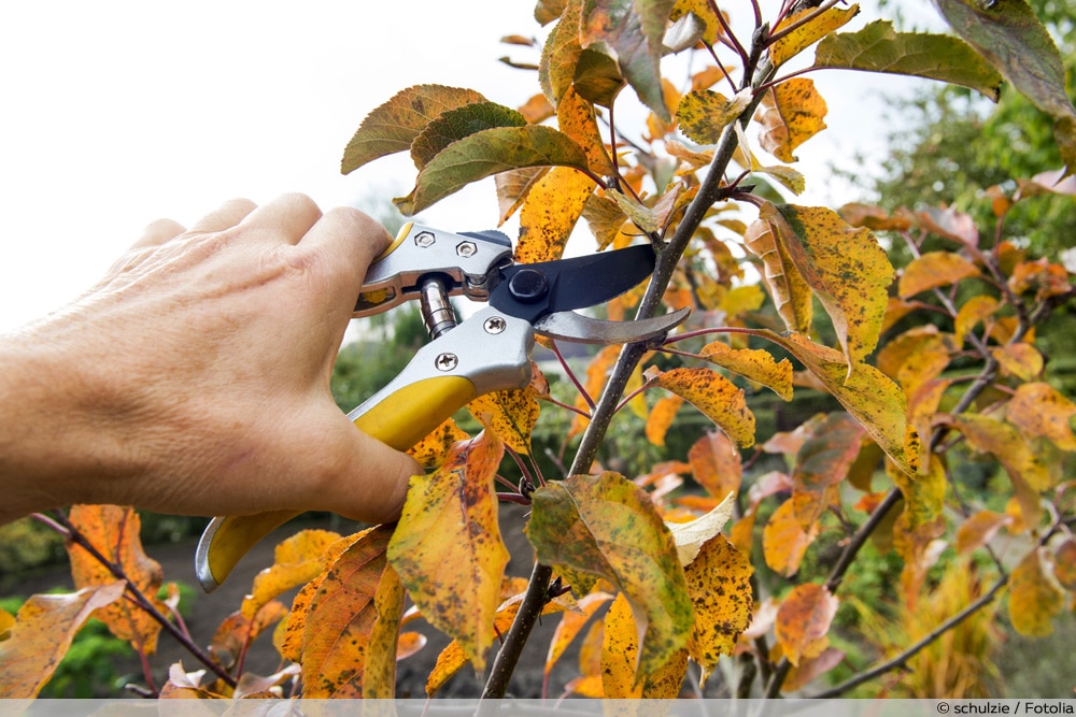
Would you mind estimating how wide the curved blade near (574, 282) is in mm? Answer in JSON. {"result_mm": 19}
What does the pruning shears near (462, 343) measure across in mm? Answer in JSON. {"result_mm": 69}
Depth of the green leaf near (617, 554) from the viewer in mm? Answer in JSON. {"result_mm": 246}
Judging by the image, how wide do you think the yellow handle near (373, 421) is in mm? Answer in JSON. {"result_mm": 18}
